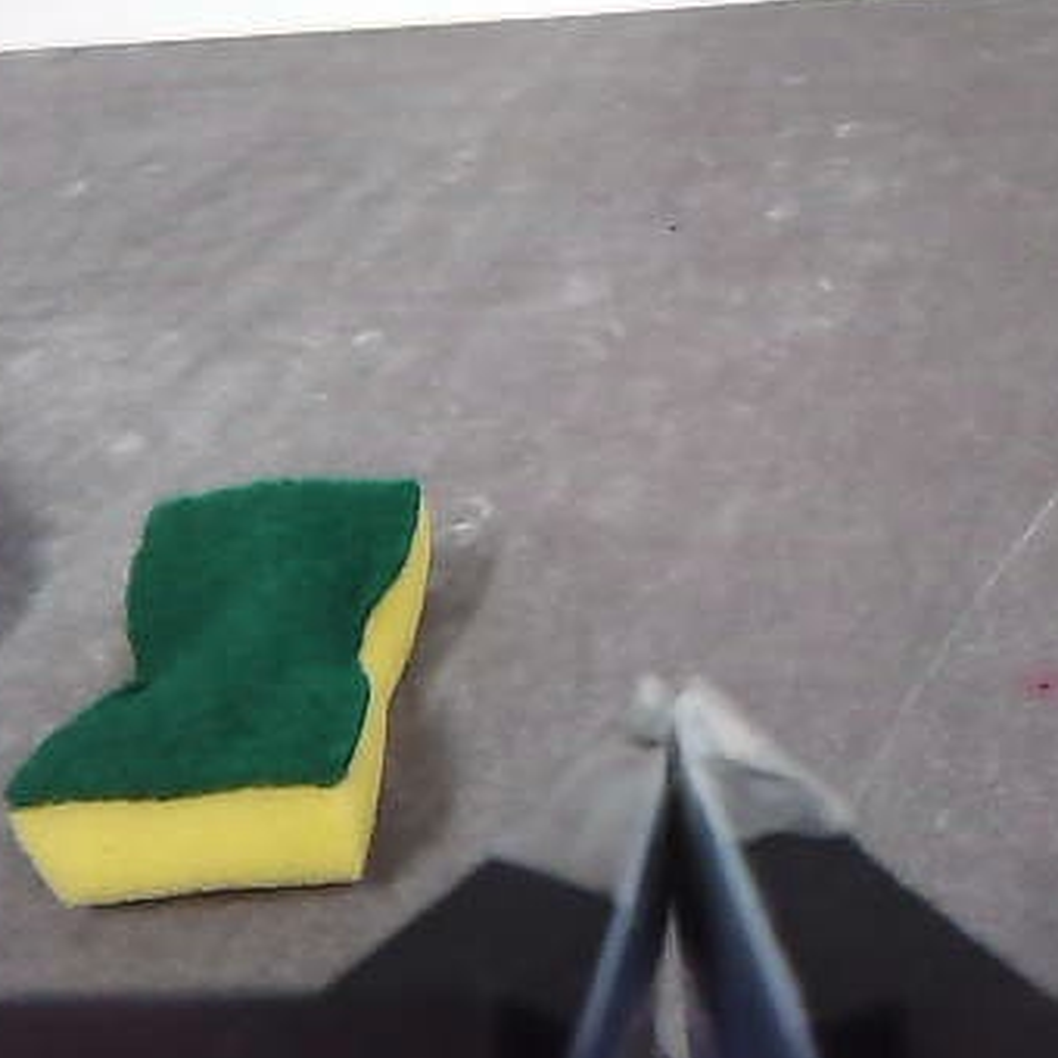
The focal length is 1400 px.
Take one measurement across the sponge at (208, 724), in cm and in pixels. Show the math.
Real size ≈ 9.8 cm
Opposite edges: (170, 895), (262, 485)
Size in pixels = √((262 - 170)² + (895 - 485)²) = 420 px
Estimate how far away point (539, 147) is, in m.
0.621
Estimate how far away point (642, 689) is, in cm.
31.1
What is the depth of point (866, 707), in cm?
30.4
